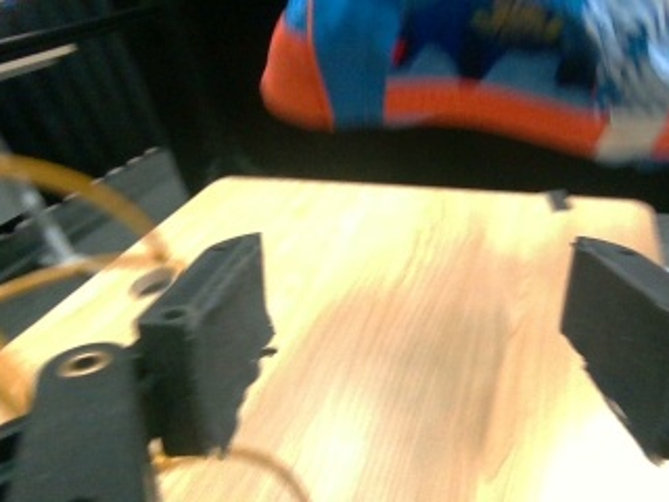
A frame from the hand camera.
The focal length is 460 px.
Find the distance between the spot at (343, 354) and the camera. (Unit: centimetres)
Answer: 39.0 cm from the camera.
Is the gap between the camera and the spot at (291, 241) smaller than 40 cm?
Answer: No.
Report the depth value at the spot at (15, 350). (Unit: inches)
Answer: About 18.7 in.
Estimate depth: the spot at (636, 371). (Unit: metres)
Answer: I'd estimate 0.073 m.
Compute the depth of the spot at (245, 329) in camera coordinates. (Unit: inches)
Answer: Depth: 3.5 in.
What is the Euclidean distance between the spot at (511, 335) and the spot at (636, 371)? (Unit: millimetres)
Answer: Approximately 319 mm.
